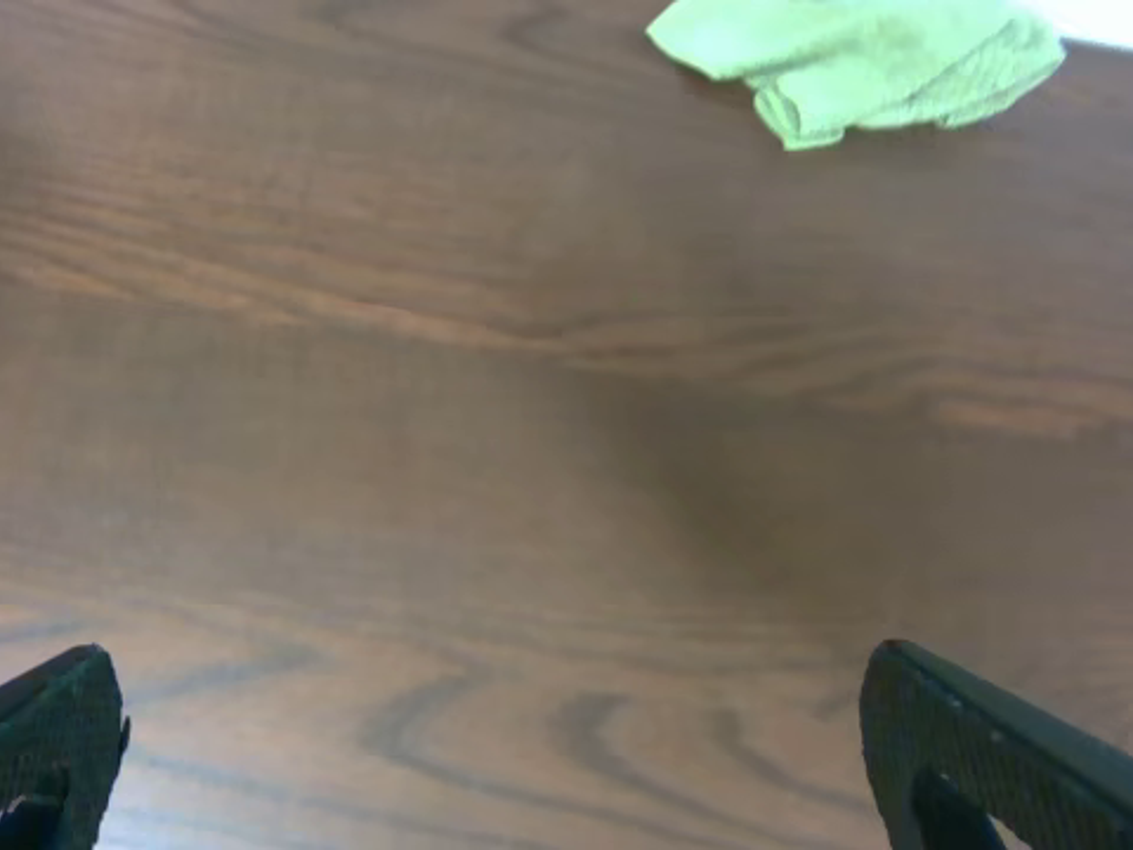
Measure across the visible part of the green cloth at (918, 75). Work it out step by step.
Physical size ≈ 23.0 cm
Edges: (709, 75), (1046, 75)
Size in pixels = 1046 - 709 = 337 px
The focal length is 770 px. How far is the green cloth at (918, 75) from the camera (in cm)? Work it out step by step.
Distance = focal length · physical size / size in pixels = 770 · 23.0 / 337 = 52.6 cm
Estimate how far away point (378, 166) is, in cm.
49.0
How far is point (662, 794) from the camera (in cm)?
37.4
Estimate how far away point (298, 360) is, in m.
0.437
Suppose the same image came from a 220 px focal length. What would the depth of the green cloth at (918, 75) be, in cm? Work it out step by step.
Distance = focal length · physical size / size in pixels = 220 · 23.0 / 337 = 15.0 cm
